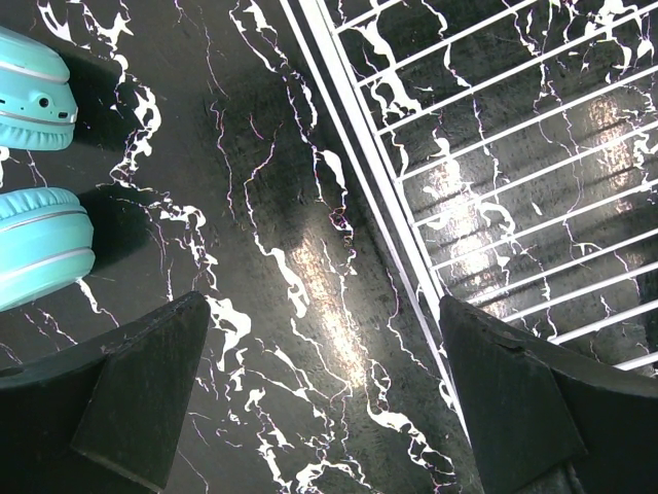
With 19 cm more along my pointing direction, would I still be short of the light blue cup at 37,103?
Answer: no
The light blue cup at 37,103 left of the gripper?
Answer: yes
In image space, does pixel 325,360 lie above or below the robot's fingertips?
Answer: below
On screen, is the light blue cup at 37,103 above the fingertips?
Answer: yes
